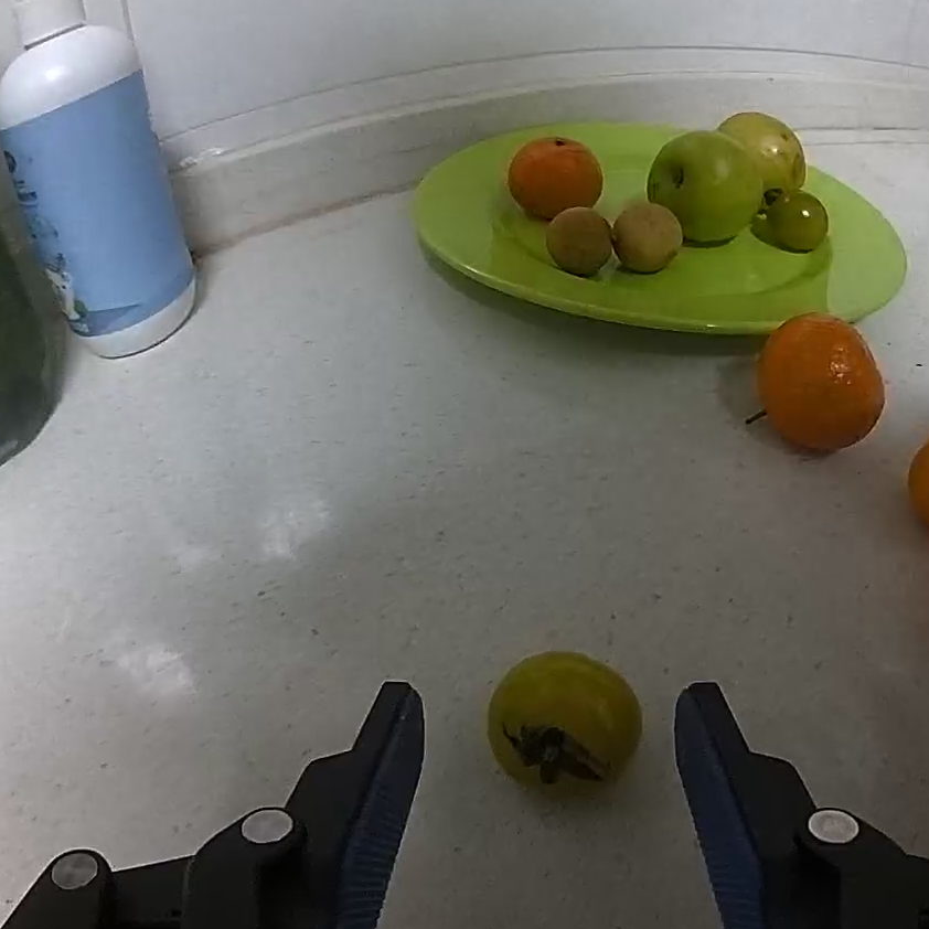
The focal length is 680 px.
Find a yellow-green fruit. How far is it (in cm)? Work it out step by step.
Position in the image: (565, 721)
Opposite edges: (487, 717), (640, 726)
Size in the image = √((640 − 487)² + (726 − 717)²) = 153 px
True size ≈ 2.9 cm
Distance = focal length × true size ÷ size in the image = 680 × 2.9 ÷ 153 = 12.9 cm
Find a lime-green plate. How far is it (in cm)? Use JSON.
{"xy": [743, 287], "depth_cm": 25.1}
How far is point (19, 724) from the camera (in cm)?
13.4
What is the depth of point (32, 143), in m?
0.15
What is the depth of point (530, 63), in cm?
31.9
